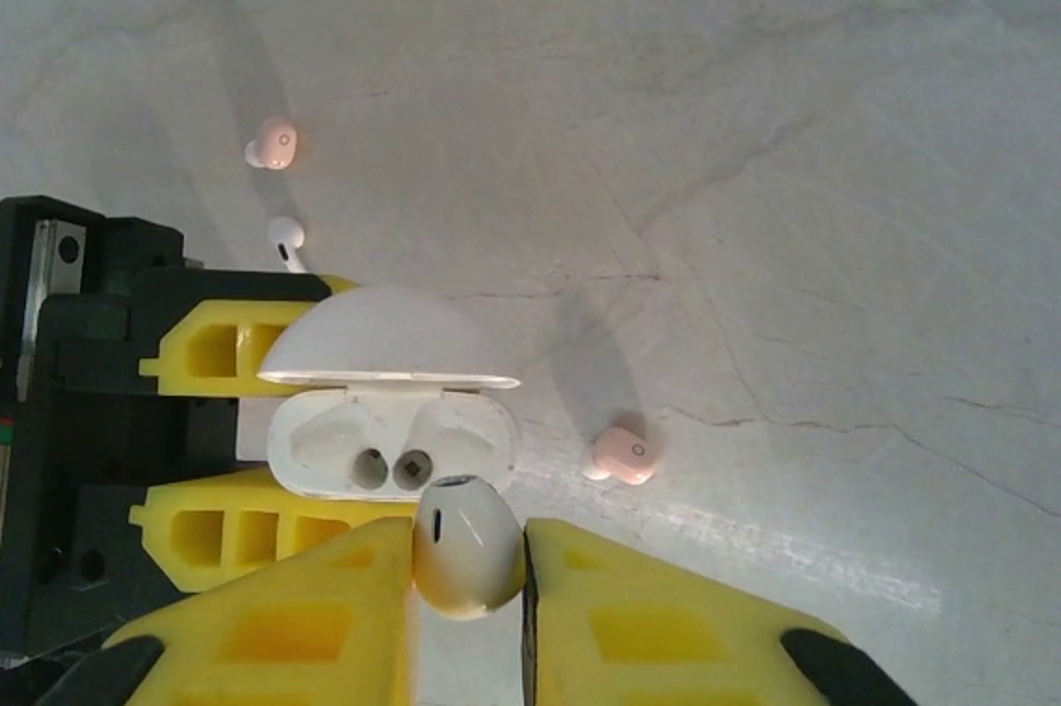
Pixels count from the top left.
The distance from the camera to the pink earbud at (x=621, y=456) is 24.8 cm.
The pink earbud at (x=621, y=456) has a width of 2.2 cm.
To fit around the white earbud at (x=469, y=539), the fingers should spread 1.2 cm.
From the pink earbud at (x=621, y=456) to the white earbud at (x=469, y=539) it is 17.7 cm.
